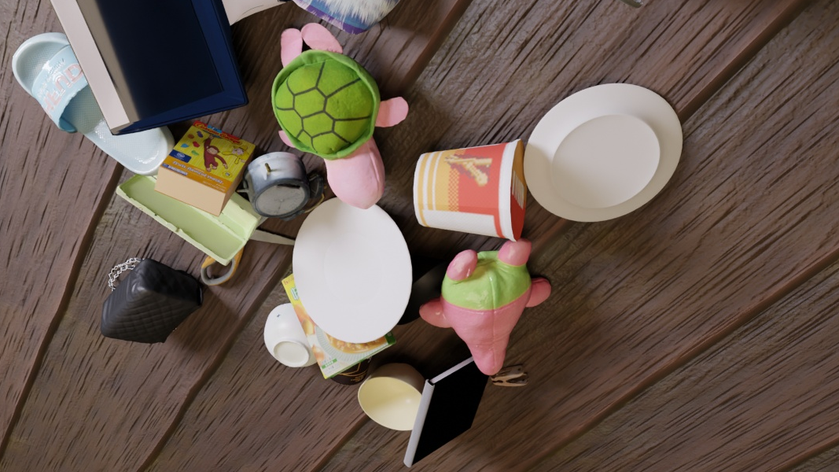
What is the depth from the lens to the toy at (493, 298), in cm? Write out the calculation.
Edges: (526, 239), (460, 338)
Physical size parallel to the image plane: about 17.0 cm
Size in pixels = sqrt((526 - 460)^2 + (338 - 239)^2) = 119 px
Focal length: about 720 px
Distance from the camera = focal length * physical size / size in pixels = 720 * 17.0 / 119 = 102.9 cm
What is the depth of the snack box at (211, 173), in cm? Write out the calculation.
Edges: (220, 130), (189, 205)
Physical size parallel to the image plane: about 10.7 cm
Size in pixels = sqrt((220 - 189)^2 + (205 - 130)^2) = 81 px
Distance from the camera = focal length * physical size / size in pixels = 720 * 10.7 / 81 = 95.1 cm
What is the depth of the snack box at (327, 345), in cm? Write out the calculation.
Edges: (289, 274), (339, 374)
Physical size parallel to the image plane: about 16.8 cm
Size in pixels = sqrt((339 - 289)^2 + (374 - 274)^2) = 112 px
Distance from the camera = focal length * physical size / size in pixels = 720 * 16.8 / 112 = 108.0 cm
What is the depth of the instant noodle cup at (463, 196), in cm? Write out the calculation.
Edges: (413, 189), (527, 189)
Physical size parallel to the image plane: about 14.4 cm
Size in pixels = 527 - 413 = 114 px
Distance from the camera = focal length * physical size / size in pixels = 720 * 14.4 / 114 = 90.9 cm
